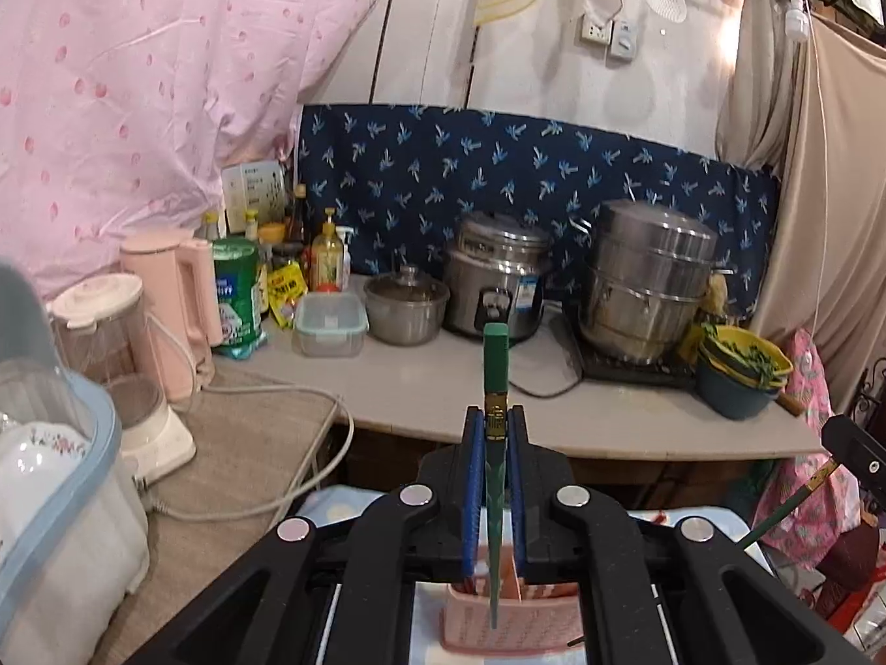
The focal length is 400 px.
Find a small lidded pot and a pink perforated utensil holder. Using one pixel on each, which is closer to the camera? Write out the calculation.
Small lidded pot: pixel (405, 303), depth ≈ 79.3 cm
Pink perforated utensil holder: pixel (513, 623), depth ≈ 27.5 cm
Comparison: 27.5 < 79.3
Closer: pink perforated utensil holder
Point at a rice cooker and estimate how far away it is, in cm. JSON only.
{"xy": [497, 280], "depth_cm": 84.1}
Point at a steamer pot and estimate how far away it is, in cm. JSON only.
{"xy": [650, 280], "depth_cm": 74.9}
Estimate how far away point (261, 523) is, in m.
0.34
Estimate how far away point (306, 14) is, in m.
0.68
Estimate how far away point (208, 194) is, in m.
0.68
